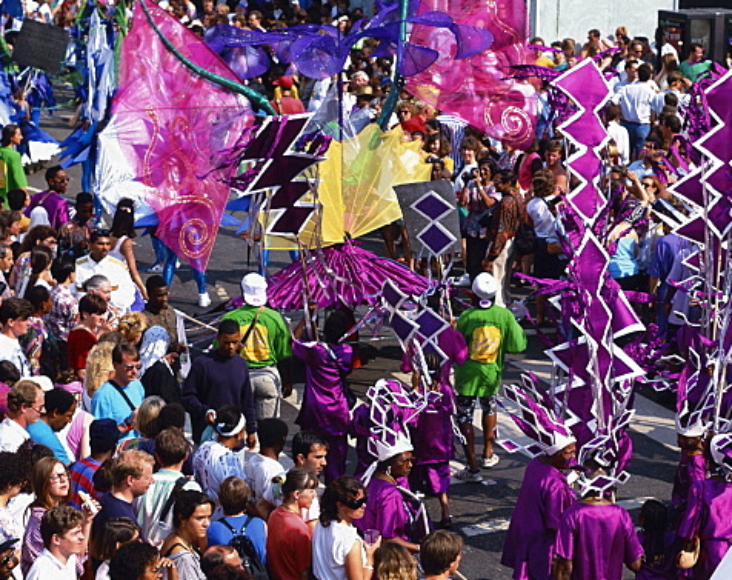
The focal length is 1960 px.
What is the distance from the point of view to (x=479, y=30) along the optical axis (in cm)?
1593

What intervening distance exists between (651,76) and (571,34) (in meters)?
7.58

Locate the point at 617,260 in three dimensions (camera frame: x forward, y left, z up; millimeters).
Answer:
(14747, -1897, 220)

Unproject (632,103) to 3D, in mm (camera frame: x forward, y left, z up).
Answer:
(19854, -2714, 1894)

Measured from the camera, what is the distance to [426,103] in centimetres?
1628

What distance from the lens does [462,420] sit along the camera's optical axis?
41.6ft

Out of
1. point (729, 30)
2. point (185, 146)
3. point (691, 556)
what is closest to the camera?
point (691, 556)

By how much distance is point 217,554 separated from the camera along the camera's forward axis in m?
7.69

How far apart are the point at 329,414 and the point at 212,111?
4.17 m

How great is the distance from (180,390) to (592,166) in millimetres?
2814

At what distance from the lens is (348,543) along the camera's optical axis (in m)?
8.25

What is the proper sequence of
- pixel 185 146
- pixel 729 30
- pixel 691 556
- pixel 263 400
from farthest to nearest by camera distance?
1. pixel 729 30
2. pixel 185 146
3. pixel 263 400
4. pixel 691 556

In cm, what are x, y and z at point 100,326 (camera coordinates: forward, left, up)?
(1142, 153, -21)

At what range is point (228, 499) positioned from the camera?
28.1 feet

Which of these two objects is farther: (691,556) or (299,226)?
(299,226)

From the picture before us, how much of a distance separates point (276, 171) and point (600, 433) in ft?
10.7

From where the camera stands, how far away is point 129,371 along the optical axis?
410 inches

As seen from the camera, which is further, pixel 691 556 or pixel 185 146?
pixel 185 146

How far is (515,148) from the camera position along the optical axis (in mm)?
16848

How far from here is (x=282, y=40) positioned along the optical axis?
624 inches

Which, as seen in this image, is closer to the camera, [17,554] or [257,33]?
[17,554]

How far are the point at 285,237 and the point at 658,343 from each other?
9.04 ft

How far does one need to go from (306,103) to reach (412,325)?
21.4ft
